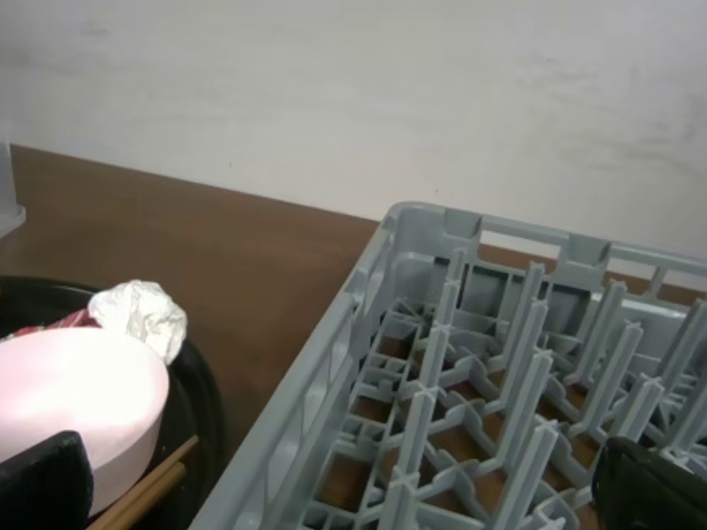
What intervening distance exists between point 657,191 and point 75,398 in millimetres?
568

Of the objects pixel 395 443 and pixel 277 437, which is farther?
pixel 395 443

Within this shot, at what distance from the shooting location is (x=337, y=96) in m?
0.60

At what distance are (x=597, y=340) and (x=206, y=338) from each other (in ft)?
0.97

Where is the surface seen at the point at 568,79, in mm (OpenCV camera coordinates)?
(216, -186, 535)

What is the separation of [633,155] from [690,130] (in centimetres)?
5.3

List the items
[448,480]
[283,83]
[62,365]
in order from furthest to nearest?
1. [283,83]
2. [62,365]
3. [448,480]

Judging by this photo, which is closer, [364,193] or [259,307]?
[259,307]

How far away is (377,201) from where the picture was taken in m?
0.64

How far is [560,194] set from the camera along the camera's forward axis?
1.915 ft

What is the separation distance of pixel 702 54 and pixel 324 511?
0.53 meters

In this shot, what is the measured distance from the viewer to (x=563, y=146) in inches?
22.12

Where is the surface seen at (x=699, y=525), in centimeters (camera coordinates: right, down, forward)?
(4.5, 3.4, 6.8)

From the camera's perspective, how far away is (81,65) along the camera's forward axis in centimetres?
66.9

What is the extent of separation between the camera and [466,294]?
44.2cm

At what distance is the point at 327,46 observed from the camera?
58.1 cm

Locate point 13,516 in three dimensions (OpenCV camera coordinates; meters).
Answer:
(-0.048, 0.036, 0.072)

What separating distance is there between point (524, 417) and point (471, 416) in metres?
0.05

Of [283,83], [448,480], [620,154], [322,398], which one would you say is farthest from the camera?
[283,83]

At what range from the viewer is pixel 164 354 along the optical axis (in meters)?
0.34

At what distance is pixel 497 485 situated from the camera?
0.30 meters

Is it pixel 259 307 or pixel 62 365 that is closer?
pixel 62 365

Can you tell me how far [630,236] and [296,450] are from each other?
498 mm
